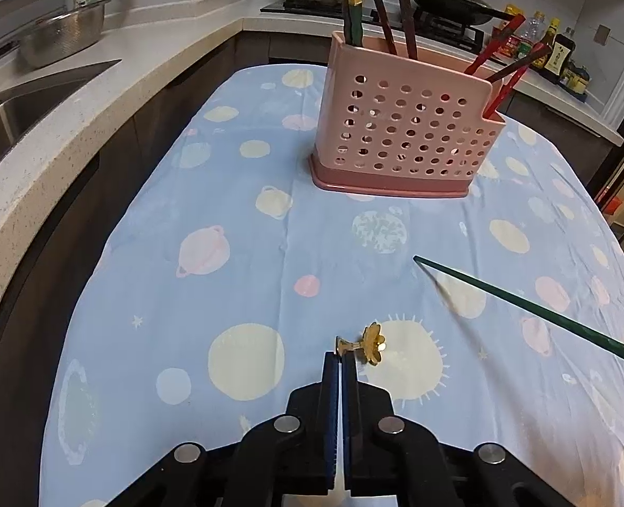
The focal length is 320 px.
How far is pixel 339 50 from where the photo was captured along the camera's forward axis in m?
0.215

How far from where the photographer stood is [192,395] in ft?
0.588

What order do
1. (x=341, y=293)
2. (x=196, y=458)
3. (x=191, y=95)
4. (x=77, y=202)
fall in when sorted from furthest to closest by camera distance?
(x=191, y=95) > (x=77, y=202) > (x=341, y=293) > (x=196, y=458)

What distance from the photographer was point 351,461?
0.216 ft

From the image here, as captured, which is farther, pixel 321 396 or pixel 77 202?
pixel 77 202

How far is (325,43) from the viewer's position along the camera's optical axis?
720mm

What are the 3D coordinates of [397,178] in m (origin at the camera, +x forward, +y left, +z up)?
(0.311, -0.084, 0.076)

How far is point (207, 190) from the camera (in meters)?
0.292

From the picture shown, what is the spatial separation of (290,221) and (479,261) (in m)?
0.181

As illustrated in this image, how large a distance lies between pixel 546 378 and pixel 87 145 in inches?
19.73

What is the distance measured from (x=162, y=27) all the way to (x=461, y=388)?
91.1cm

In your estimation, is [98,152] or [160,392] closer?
[160,392]

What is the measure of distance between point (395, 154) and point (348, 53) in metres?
0.110

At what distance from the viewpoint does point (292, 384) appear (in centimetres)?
19.3

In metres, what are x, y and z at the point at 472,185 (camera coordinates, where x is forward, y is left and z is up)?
(0.364, -0.199, 0.088)

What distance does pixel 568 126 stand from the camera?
759 millimetres

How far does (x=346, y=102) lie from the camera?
0.804 feet

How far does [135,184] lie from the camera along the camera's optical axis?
0.427 metres

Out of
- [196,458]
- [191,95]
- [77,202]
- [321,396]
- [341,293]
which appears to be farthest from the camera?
[191,95]

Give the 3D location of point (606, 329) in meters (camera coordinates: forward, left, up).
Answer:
(0.244, -0.331, -0.079)

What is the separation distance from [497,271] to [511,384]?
114 millimetres

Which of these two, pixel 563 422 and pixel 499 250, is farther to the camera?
pixel 499 250

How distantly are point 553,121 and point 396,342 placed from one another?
1.025 m
